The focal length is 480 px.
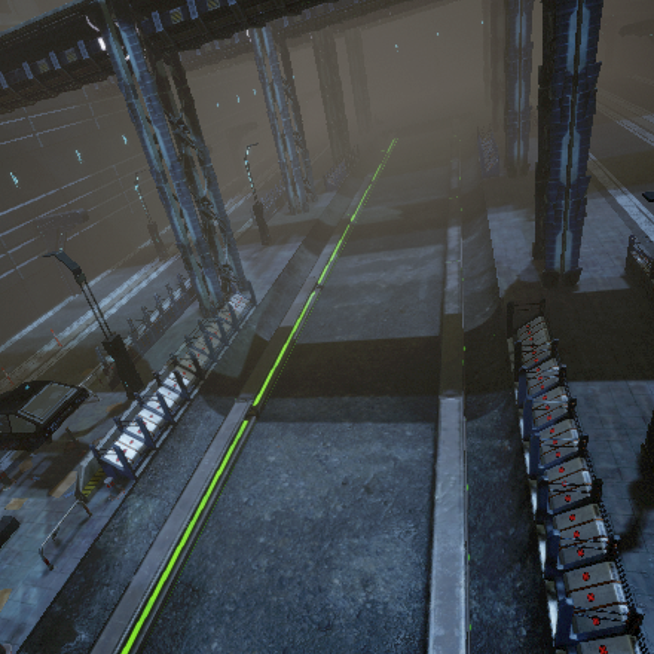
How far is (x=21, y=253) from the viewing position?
1020 inches

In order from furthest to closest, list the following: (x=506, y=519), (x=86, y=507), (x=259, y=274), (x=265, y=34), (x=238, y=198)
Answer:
1. (x=238, y=198)
2. (x=265, y=34)
3. (x=259, y=274)
4. (x=86, y=507)
5. (x=506, y=519)

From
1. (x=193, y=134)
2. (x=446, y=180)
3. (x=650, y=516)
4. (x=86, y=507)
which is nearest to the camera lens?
(x=650, y=516)

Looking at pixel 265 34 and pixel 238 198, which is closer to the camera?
pixel 265 34

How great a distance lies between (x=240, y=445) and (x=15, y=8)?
52713 mm

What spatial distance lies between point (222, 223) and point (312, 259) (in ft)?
24.8

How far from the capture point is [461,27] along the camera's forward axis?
77.8 metres

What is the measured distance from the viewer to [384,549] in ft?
35.5

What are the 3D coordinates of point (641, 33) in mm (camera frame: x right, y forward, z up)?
(24465, 43077, 22895)

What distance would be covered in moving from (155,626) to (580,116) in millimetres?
17724

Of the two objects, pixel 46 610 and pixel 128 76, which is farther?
pixel 128 76

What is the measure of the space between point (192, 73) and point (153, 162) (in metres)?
32.8

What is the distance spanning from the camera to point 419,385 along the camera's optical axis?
16.1 m

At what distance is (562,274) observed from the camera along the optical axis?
1772 cm

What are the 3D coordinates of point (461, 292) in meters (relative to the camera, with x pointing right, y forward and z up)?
(5.21, 19.86, 1.27)

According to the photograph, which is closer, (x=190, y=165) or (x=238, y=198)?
(x=190, y=165)

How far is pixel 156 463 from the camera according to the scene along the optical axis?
13548 mm

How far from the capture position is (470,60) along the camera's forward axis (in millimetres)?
79399

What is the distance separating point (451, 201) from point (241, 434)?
21439 mm

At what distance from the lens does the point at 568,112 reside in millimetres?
15226

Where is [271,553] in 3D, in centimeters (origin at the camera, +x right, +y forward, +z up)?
(-139, 1114, -559)

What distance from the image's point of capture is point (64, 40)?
16.8 metres

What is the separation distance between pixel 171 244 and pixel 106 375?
1833cm
